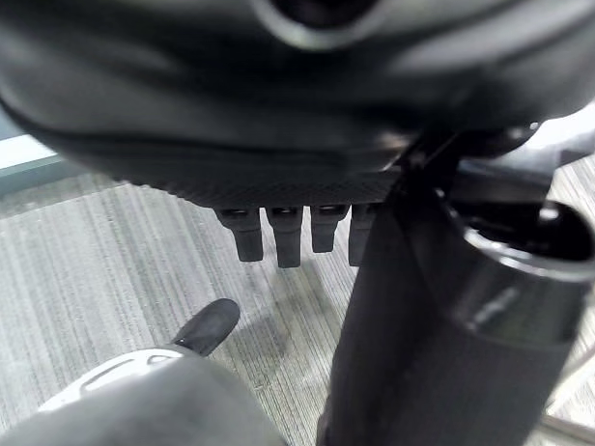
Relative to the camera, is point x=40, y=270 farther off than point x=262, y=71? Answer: yes
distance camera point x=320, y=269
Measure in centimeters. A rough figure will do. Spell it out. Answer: sixty-three centimetres
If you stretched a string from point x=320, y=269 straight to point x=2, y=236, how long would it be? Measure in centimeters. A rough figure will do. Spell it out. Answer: fifty-eight centimetres
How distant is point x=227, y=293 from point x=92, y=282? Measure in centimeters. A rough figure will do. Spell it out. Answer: twenty-four centimetres
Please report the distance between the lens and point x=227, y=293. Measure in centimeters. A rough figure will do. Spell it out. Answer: fifty-seven centimetres
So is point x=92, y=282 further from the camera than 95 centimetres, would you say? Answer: no
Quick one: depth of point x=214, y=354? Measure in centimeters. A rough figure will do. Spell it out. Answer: fifty-six centimetres
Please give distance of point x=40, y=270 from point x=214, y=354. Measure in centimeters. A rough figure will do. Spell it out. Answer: thirty-four centimetres
